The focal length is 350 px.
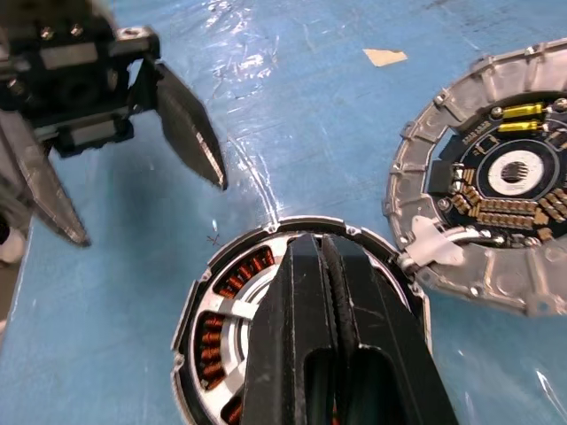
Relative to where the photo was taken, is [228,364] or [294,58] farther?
[294,58]

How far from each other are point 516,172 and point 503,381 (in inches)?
3.10

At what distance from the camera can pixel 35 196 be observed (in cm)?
10.9

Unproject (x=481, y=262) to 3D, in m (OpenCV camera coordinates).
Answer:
(0.065, 0.015, 0.112)

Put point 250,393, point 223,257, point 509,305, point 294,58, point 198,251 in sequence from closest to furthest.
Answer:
point 250,393 → point 509,305 → point 223,257 → point 198,251 → point 294,58

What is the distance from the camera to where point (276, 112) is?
0.856ft

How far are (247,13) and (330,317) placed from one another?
1.307 ft

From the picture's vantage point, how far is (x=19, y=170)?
11.3 centimetres

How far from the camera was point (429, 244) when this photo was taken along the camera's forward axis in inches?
4.89

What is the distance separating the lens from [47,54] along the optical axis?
13.3cm

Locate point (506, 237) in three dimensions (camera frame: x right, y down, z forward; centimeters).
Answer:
(7.3, 0.8, 11.2)

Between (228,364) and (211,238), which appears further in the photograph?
(211,238)

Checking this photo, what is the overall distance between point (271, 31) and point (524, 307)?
0.332 metres

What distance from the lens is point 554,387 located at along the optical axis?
128 millimetres

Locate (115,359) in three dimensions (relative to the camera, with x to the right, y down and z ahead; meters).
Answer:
(-0.080, 0.071, 0.170)

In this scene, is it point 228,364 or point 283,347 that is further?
point 228,364

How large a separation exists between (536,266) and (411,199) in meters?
0.048

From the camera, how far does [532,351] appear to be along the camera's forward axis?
13.5cm

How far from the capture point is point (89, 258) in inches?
8.39

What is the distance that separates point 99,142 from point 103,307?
89 millimetres

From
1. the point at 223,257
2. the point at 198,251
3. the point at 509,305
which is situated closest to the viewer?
the point at 509,305

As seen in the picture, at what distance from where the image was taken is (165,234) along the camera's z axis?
21.1 cm

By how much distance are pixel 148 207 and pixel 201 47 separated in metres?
0.210
